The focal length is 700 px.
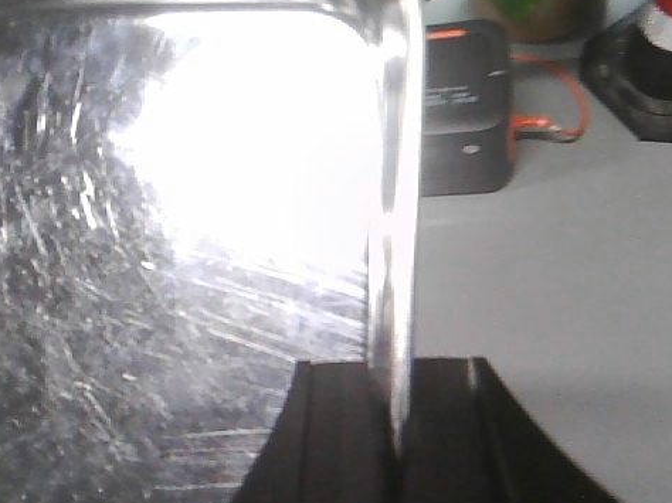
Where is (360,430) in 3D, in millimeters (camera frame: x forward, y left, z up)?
(98, -4, -25)

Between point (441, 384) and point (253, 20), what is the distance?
0.11 m

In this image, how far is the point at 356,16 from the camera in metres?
0.17

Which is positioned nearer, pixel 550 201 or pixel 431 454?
pixel 431 454

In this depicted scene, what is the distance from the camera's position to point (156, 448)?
0.17 metres

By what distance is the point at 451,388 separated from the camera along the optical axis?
0.10 metres

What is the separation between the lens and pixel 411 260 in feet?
0.44

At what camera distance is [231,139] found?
6.67 inches

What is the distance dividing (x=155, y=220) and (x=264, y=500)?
9.9 centimetres

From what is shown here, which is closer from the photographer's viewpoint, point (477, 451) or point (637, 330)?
point (477, 451)

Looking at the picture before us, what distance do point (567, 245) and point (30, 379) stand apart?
1061 millimetres

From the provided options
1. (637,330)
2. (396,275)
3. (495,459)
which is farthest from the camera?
(637,330)

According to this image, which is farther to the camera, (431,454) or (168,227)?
(168,227)

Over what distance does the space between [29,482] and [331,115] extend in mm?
114

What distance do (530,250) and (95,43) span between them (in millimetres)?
1046

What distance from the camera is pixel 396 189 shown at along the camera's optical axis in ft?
0.49

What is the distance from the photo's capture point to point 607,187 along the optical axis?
116.5 centimetres

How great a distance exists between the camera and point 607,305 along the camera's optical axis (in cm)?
109.0

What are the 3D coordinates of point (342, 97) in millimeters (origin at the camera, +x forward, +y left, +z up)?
(167, -2, 37)

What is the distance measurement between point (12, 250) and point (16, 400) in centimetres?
3.7

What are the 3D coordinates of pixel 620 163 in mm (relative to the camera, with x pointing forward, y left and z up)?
(1179, -488, 151)

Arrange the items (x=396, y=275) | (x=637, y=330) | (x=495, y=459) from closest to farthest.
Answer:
(x=495, y=459) < (x=396, y=275) < (x=637, y=330)

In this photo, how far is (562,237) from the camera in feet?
3.76
